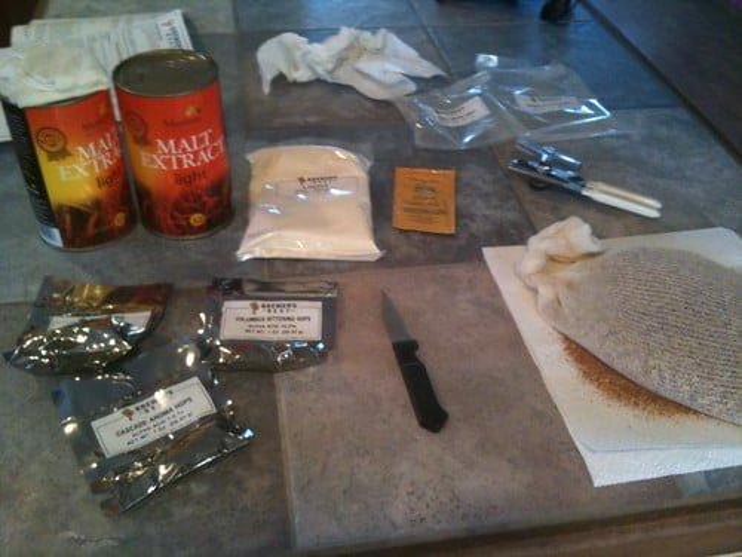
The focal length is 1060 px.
Need depth of the small malt extract can at 175,141 from the camera. In mm, please. Leave out the unit.
Answer:
908
Estimate the distance from the camera to the crumpled white tissue at 346,61. In mm, please. Leave out the unit.
Answer:
1259
From the camera, how far is the foil hops packet at 147,424? In mm, please. Leave out the unit.
Answer:
829
Give me the range from the camera to the spot at pixel 364,431. In mm, please. Leave out the unit.
Answer:
849
Which one is closer up, the spot at pixel 330,216 or the spot at pixel 350,72?
Answer:
spot at pixel 330,216
how far away is the spot at pixel 638,462 from the camera in this shot
In mm, please. Leave out the unit.
Answer:
838
Please estimate how far the spot at pixel 364,431 lies from the small malt extract can at 175,141. In mm, please. Leave out the unit.
Answer:
295
